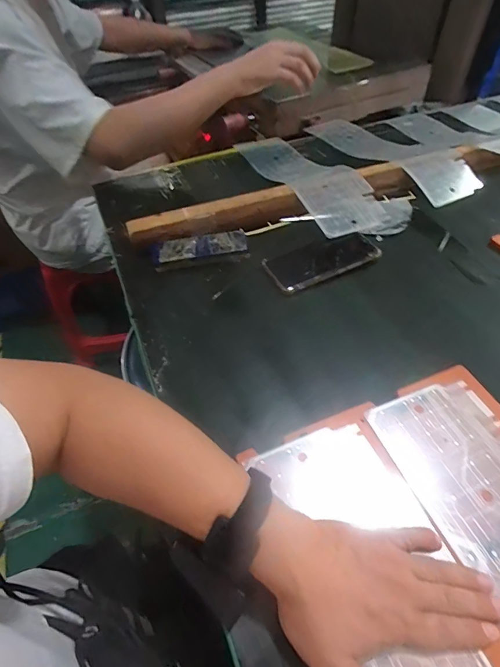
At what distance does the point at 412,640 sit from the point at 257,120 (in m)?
1.078

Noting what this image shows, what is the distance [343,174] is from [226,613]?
2.134 ft

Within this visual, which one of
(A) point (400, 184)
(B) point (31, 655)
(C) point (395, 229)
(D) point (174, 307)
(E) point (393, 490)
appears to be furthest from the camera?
(A) point (400, 184)

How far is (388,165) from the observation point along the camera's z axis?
2.276 feet

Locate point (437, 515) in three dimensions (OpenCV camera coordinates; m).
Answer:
(0.164, 0.159, 0.328)

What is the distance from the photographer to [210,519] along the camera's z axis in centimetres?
26.6

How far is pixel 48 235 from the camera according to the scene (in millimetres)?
1014

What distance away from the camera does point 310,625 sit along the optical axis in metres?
0.259

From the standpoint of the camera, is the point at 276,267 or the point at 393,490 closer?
the point at 393,490

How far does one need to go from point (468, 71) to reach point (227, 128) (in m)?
0.773

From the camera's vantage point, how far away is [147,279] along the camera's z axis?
1.797ft

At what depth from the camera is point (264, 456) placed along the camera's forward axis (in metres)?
0.369

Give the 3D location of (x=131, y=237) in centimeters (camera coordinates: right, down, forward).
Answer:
(-18.5, -15.0, 58.7)

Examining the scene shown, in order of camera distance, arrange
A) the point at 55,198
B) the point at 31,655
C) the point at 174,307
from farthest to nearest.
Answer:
the point at 55,198
the point at 174,307
the point at 31,655

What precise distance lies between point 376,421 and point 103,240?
895 mm

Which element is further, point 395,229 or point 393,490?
point 395,229

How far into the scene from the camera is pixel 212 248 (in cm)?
56.4

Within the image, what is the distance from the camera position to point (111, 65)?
1.283 metres

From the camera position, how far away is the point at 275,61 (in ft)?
2.046

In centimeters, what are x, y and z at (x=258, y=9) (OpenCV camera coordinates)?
(3.8, -147.4, 171.2)

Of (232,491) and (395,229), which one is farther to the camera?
(395,229)

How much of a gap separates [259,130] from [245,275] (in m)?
0.659

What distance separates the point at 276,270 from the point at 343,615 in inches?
15.99
